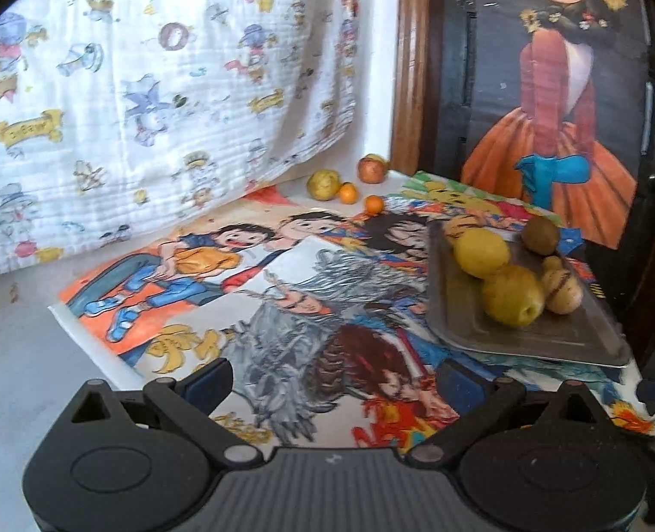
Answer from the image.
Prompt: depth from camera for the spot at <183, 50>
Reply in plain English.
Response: The camera is separated from the spot at <183, 50> by 0.249 m.

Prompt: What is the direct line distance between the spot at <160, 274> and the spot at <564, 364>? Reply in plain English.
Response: The direct distance between the spot at <160, 274> and the spot at <564, 364> works out to 0.372 m.

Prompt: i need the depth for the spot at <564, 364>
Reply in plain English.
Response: The estimated depth of the spot at <564, 364> from the camera is 0.192 m.

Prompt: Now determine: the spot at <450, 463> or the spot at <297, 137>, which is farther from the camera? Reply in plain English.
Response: Between the spot at <450, 463> and the spot at <297, 137>, the greater distance from the camera belongs to the spot at <297, 137>.

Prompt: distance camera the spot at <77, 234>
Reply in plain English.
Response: The depth of the spot at <77, 234> is 0.228 m.

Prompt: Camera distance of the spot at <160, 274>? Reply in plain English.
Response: The range from the camera to the spot at <160, 274> is 0.282 m.

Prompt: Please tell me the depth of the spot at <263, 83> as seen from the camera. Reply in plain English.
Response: The z-distance from the camera to the spot at <263, 83> is 0.367 m.

